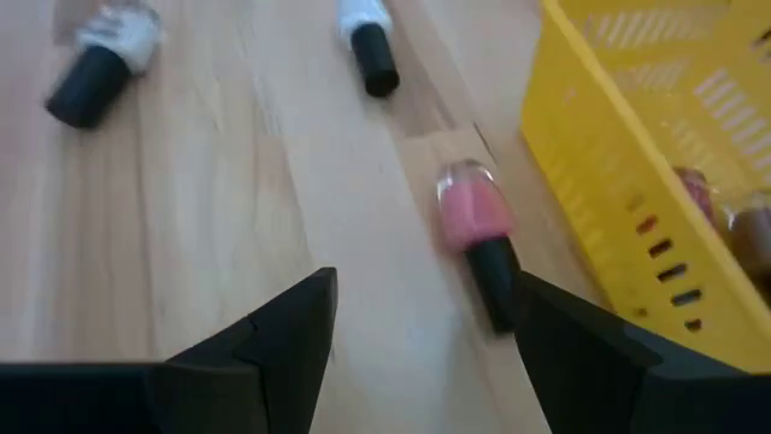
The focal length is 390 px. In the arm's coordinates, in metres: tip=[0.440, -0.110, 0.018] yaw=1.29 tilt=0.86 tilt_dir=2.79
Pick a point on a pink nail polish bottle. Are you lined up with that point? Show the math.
Pink nail polish bottle: at (475, 235)
Spot straight below the gripper: (410, 313)
Gap right in the image: about 0.021 m
Gap up in the image: about 0.024 m
Image right, in the arm's axes = (cos(yaw), sin(yaw)) = (cos(1.29), sin(1.29)) = (0.277, 0.961)
Image up, in the arm's axes = (-sin(yaw), cos(yaw)) = (-0.961, 0.277)
Move = gap right * image right + gap up * image up = 0.021 * (0.277, 0.961) + 0.024 * (-0.961, 0.277) = (-0.017, 0.027) m
Target = tip + move = (0.440, -0.110) + (-0.017, 0.027) = (0.423, -0.083) m
Length of the move = sqrt((-0.017)^2 + 0.027^2) = 0.032 m
Lined up (within 0.02 m)? 0.032 >= 0.02, so no
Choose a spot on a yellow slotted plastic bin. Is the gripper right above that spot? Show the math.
Yellow slotted plastic bin: at (627, 157)
Spot straight below the gripper: (410, 313)
Gap right in the image: about 0.056 m
Gap up in the image: about 0.033 m
Image right, in the arm's axes = (cos(yaw), sin(yaw)) = (cos(1.29), sin(1.29)) = (0.277, 0.961)
Image up, in the arm's axes = (-sin(yaw), cos(yaw)) = (-0.961, 0.277)
Move = gap right * image right + gap up * image up = 0.056 * (0.277, 0.961) + 0.033 * (-0.961, 0.277) = (-0.016, 0.063) m
Target = tip + move = (0.440, -0.110) + (-0.016, 0.063) = (0.424, -0.047) m
Length of the move = sqrt((-0.016)^2 + 0.063^2) = 0.065 m
Lined up (within 0.02 m)? 0.065 >= 0.02, so no
